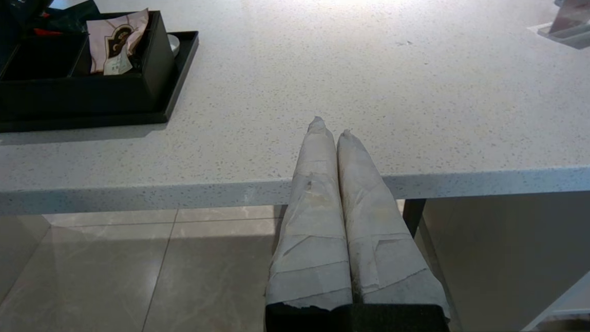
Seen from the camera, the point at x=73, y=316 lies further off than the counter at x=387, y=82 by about 27.3 inches.
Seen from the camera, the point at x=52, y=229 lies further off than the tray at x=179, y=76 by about 36.5 inches.
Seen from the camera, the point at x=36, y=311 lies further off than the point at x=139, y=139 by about 30.2 inches.
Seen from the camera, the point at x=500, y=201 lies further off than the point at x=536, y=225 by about 4.8 inches.
